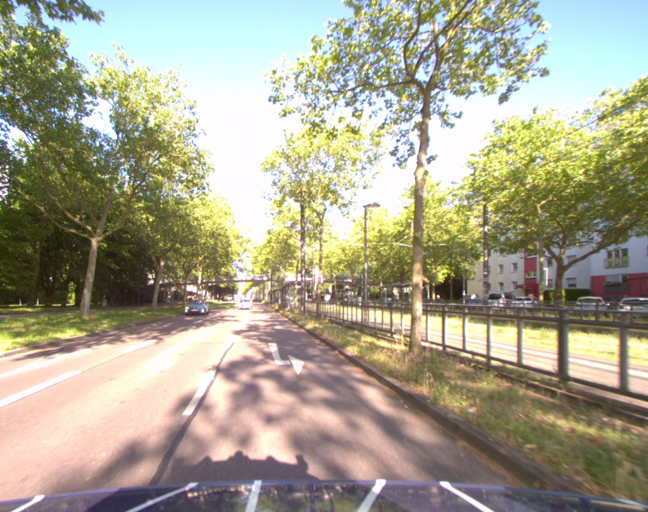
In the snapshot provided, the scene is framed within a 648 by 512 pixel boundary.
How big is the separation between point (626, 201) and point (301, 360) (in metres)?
26.5

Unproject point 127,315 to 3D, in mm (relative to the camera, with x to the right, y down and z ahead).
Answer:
(-13725, 4030, 22951)

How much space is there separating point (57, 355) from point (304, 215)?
20.6 meters

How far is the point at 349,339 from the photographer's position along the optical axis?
11855 millimetres

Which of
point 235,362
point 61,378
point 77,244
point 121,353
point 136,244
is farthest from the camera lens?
point 136,244

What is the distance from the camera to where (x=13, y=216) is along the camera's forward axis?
2074cm

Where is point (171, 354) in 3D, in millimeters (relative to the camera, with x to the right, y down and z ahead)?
(-4570, 2886, 9961)

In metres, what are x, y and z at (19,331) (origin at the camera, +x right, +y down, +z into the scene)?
(-11.66, 2.76, 11.83)

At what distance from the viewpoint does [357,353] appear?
8923mm

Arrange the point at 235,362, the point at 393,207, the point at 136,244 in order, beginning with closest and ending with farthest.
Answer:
the point at 235,362 < the point at 136,244 < the point at 393,207

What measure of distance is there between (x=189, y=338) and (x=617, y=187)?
25.6m

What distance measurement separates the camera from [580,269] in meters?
50.3

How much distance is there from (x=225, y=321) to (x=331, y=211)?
14.0 m

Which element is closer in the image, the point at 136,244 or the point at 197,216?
the point at 197,216

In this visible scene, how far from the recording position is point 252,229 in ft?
138

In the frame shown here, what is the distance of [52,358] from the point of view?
8926 mm

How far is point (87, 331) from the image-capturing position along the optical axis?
14.0 meters

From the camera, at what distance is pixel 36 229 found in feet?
75.8

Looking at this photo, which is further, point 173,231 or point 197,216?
point 173,231

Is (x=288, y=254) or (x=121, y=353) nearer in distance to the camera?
(x=121, y=353)

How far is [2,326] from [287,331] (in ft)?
40.2

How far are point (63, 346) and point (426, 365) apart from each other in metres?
11.8

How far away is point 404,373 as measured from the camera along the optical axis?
6.08 metres
